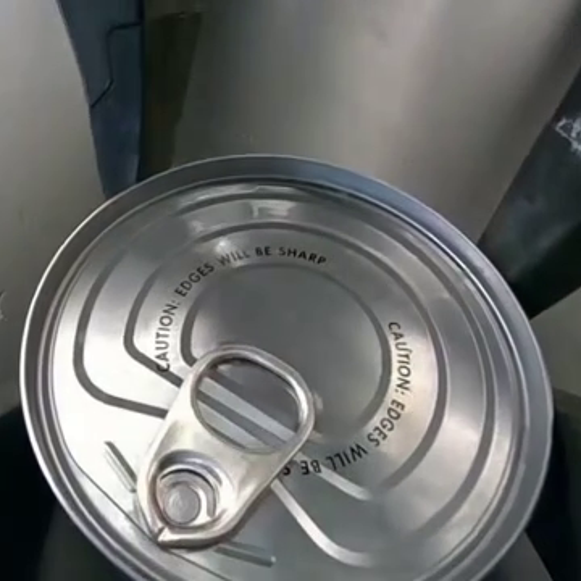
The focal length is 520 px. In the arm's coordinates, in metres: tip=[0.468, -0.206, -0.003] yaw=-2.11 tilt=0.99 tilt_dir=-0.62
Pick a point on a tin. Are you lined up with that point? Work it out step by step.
Tin: at (289, 410)
Spot straight below the gripper: (272, 386)
Gap right in the picture ≈ -0.004 m
Gap up in the picture ≈ -0.017 m
Picture right, in the arm's axes = (cos(yaw), sin(yaw)) = (cos(-2.11), sin(-2.11)) = (-0.513, -0.858)
Picture up, in the arm's axes = (-sin(yaw), cos(yaw)) = (0.858, -0.513)
Move = gap right · picture right + gap up · picture up = -0.004 · (-0.513, -0.858) + (-0.017) · (0.858, -0.513) = (-0.013, 0.012) m
New position = tip + move = (0.468, -0.206) + (-0.013, 0.012) = (0.455, -0.194) m
Distance to move = √((-0.013)² + 0.012²) = 0.018 m
Lined up (within 0.02 m)? 0.018 < 0.02, so yes
